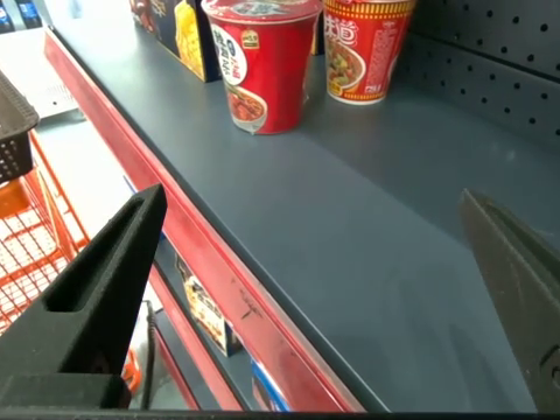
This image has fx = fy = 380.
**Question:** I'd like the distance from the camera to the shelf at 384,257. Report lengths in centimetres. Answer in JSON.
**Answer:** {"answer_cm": 26.9}

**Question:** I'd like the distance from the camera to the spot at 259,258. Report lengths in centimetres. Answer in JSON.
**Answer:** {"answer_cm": 27.2}

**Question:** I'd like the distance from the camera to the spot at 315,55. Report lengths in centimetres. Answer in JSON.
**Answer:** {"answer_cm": 50.7}

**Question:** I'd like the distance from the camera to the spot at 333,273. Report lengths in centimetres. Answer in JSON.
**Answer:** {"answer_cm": 26.0}

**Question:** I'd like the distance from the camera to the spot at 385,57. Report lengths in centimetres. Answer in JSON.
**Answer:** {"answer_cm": 40.1}

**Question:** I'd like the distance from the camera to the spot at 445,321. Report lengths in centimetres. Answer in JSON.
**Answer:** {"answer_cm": 23.4}

